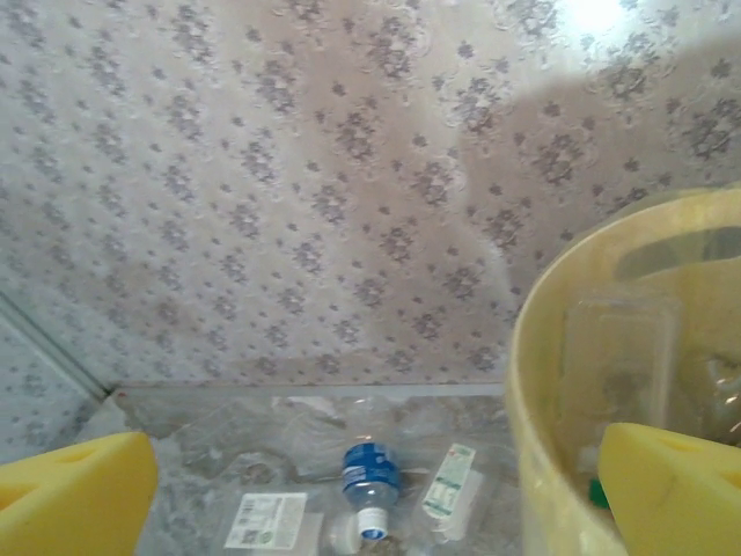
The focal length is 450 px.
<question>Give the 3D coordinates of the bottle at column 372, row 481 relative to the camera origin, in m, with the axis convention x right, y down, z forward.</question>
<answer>(0.000, 0.217, 0.481)</answer>
